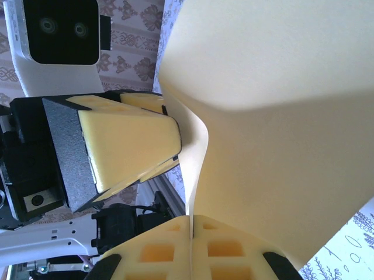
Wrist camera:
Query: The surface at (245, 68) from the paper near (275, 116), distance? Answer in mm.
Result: 29mm
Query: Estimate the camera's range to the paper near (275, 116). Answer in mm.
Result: 113mm
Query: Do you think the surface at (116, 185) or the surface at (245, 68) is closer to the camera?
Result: The surface at (116, 185)
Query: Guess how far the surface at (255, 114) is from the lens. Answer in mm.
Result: 119mm
